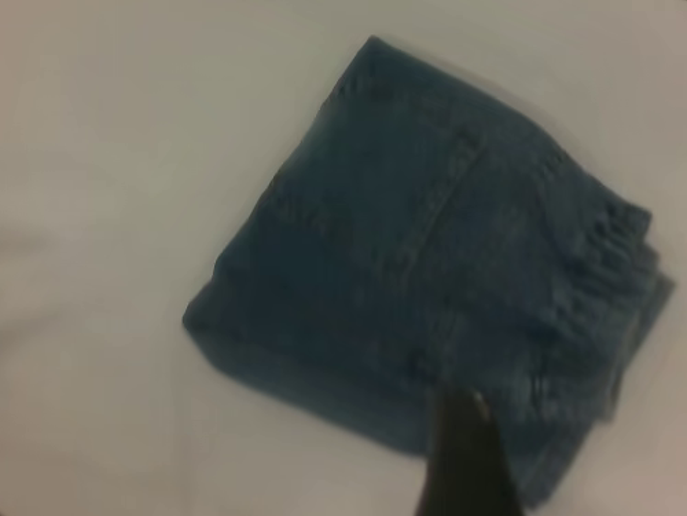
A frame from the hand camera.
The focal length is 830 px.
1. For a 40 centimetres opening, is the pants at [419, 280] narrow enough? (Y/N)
Y.
